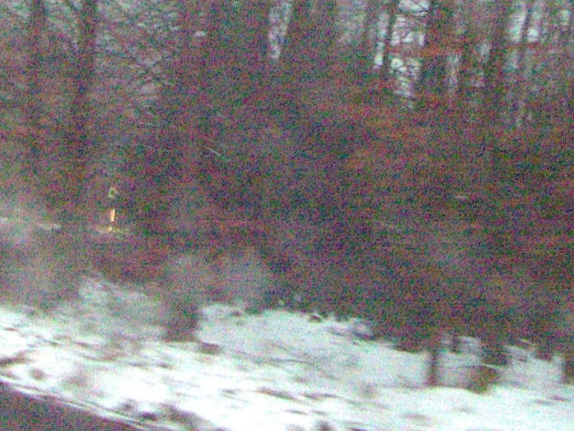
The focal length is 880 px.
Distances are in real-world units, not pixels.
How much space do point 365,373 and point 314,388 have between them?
2355 millimetres

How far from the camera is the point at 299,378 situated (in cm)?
930

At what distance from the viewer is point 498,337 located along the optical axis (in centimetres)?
1125

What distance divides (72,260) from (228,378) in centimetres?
668

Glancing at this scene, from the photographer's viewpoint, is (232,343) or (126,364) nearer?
(126,364)

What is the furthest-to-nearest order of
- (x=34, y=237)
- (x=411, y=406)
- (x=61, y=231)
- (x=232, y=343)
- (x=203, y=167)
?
(x=61, y=231) > (x=34, y=237) > (x=232, y=343) > (x=203, y=167) > (x=411, y=406)

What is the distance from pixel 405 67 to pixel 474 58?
2.39 feet

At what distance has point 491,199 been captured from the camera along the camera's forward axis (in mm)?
11247

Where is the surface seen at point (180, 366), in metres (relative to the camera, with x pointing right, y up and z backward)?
(-1.14, -1.52, -9.16)

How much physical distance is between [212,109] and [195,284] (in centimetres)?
268

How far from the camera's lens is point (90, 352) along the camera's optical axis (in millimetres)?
9241

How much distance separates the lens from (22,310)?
1143 centimetres

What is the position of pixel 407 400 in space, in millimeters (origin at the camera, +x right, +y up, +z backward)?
(1135, -1716, -8567)

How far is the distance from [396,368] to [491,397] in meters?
3.39

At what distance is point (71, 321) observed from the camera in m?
11.9

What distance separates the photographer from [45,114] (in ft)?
47.6

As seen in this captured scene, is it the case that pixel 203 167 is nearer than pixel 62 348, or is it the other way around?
pixel 62 348

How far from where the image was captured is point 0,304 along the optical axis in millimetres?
11109

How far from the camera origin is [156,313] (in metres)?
13.1

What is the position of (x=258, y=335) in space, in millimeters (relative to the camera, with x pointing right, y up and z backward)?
(-483, -1846, -14080)

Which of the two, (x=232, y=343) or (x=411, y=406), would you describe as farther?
(x=232, y=343)

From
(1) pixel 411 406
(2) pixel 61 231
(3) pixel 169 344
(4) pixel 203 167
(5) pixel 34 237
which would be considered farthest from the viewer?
(2) pixel 61 231

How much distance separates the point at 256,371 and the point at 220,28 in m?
3.96
